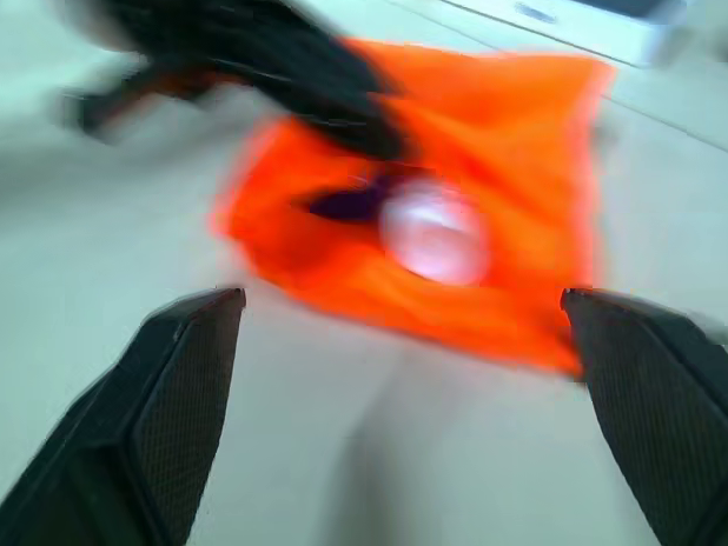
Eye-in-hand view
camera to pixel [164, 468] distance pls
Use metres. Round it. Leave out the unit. 0.06
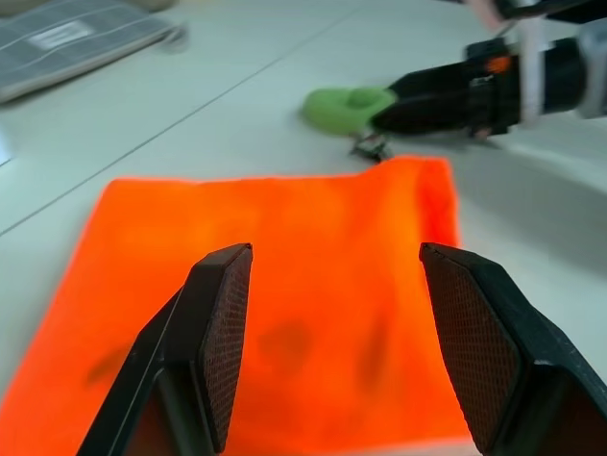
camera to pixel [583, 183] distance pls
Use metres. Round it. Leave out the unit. 0.26
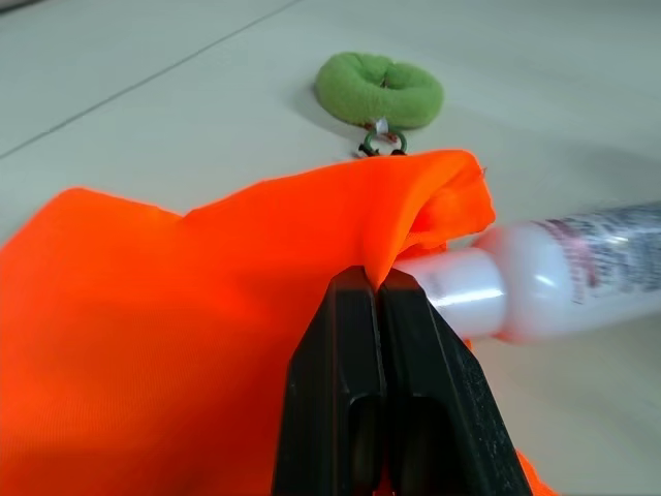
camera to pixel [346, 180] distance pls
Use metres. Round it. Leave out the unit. 0.12
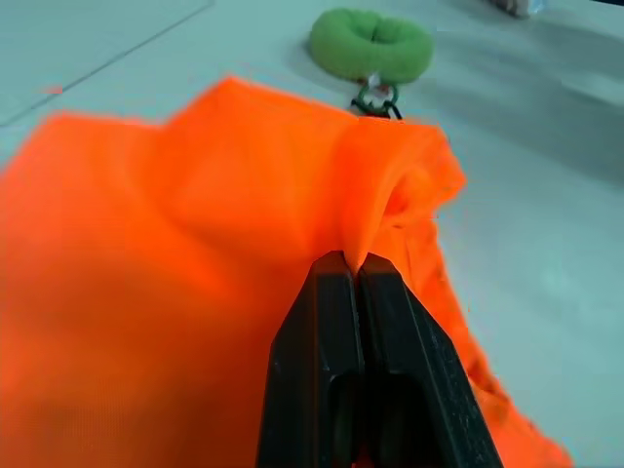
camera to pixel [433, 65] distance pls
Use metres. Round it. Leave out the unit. 0.25
